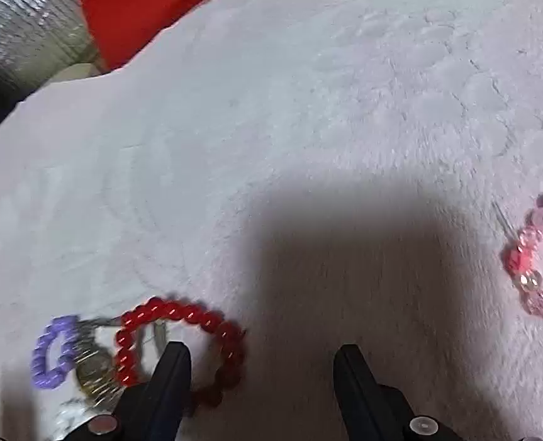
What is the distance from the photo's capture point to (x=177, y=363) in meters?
0.105

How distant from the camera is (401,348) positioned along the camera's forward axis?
113mm

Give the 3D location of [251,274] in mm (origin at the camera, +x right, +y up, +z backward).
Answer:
(-8, -22, -159)

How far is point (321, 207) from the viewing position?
6.17 inches

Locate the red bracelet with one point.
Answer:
(211, 322)

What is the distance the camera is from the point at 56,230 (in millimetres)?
316

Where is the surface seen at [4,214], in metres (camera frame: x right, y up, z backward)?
(-0.410, 0.017, -0.493)

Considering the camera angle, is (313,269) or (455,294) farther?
(313,269)

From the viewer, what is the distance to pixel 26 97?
892mm

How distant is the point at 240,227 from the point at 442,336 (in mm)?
100

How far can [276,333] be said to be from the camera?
0.457 ft

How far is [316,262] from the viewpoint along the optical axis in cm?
14.6

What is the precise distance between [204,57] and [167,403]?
0.922ft

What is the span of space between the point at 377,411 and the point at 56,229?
1.071 ft

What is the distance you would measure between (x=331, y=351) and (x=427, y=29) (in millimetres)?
165

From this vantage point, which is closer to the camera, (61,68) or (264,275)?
(264,275)

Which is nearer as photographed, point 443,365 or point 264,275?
point 443,365

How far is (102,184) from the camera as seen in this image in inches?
11.59
